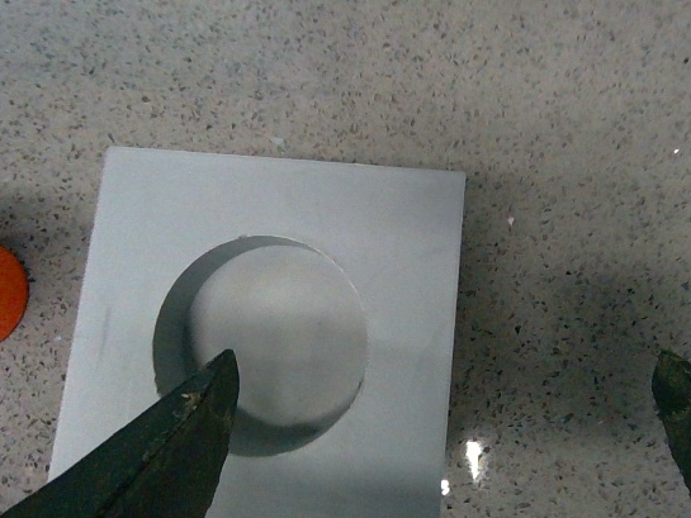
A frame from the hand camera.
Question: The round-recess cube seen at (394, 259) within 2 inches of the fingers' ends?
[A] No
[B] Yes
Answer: [B]

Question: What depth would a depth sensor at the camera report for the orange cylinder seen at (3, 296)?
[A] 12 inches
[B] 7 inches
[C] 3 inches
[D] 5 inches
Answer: [B]

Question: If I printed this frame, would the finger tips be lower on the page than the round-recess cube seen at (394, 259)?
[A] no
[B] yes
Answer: [B]

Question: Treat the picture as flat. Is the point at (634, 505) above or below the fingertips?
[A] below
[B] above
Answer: [A]

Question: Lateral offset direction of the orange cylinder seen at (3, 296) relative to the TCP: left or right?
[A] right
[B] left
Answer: [B]

